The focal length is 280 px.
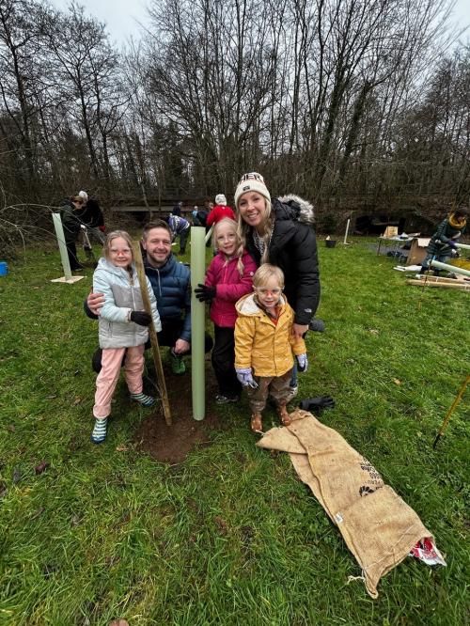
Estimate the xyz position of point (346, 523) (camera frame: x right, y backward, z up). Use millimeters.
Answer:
(692, -1724, -1305)

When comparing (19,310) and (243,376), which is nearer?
(243,376)

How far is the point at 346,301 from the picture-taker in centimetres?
566

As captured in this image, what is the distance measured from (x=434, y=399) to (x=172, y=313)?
9.46ft

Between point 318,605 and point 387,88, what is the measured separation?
2107 centimetres

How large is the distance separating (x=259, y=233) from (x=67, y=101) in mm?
16948

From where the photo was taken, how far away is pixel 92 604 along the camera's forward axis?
142 centimetres

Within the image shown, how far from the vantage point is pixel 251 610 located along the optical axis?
1.40 meters

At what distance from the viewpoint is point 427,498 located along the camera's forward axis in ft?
6.31

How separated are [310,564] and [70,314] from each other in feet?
16.0

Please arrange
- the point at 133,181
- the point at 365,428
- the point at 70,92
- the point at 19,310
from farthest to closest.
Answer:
the point at 133,181
the point at 70,92
the point at 19,310
the point at 365,428

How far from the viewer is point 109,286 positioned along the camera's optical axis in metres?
2.16

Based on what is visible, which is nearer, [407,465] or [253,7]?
[407,465]

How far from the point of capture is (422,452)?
7.56ft

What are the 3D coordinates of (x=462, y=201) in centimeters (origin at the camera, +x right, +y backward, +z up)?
(1144, -1392, 559)

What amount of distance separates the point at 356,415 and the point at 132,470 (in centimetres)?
205

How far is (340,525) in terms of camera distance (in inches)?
67.4

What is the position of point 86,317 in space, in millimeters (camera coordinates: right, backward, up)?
(-2513, -4680, -71)

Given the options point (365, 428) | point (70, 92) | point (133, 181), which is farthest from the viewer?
point (133, 181)

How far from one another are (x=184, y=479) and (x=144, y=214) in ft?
62.2

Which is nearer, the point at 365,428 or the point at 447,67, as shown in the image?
the point at 365,428

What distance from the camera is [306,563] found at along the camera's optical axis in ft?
5.19

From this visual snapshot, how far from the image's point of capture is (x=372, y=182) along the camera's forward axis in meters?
15.5
